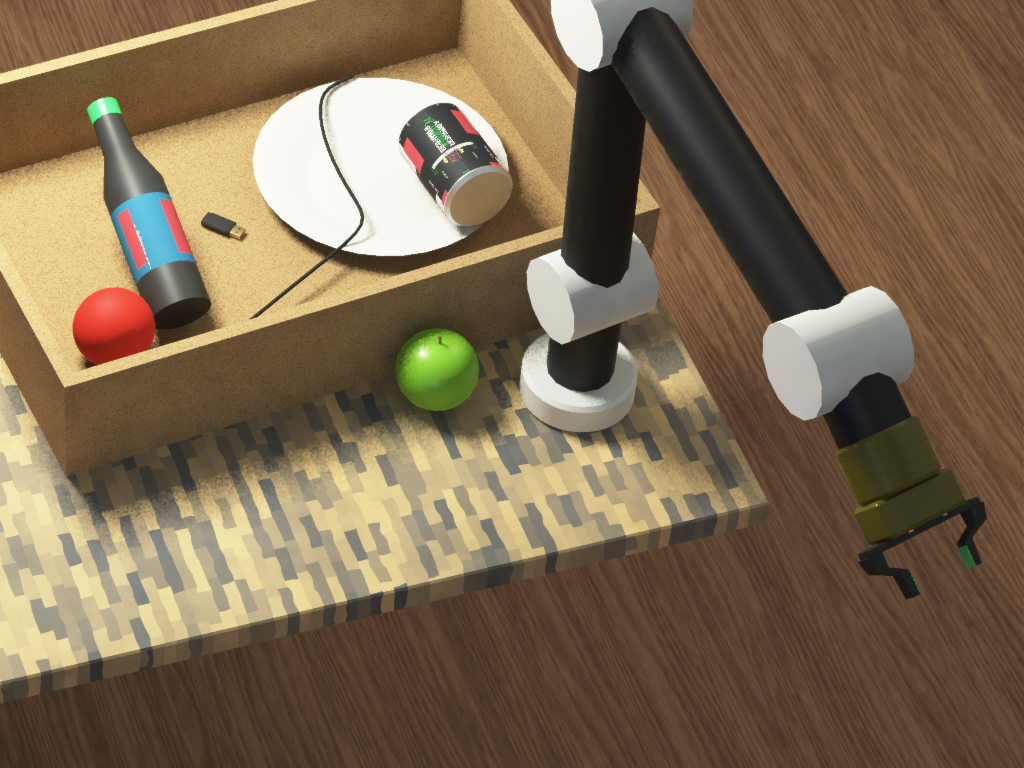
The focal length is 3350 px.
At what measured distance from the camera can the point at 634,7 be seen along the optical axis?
2.781 metres

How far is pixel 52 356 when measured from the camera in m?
2.967

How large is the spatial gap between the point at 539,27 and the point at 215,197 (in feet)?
4.252

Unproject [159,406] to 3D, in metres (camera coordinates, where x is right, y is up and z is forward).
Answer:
(-0.318, -0.020, 3.023)

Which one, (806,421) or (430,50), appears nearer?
(430,50)

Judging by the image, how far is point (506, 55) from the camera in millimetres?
3353

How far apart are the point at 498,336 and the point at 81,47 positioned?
1392 mm

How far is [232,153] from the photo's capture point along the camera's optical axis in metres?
3.329

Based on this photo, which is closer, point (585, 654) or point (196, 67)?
point (196, 67)

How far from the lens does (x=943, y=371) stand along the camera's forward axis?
4.136m

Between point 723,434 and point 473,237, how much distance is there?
13.20 inches

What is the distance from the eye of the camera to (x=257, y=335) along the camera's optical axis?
3.017 m

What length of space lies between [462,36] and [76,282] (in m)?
0.513

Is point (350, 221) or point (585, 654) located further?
point (585, 654)

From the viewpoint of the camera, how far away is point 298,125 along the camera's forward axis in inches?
131.62

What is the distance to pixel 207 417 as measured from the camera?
3.066 m

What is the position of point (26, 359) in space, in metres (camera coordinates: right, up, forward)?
(-0.441, 0.022, 3.040)

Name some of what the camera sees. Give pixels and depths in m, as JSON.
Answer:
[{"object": "bottle", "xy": [147, 225], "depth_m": 3.137}, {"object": "can", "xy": [455, 164], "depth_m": 3.213}]
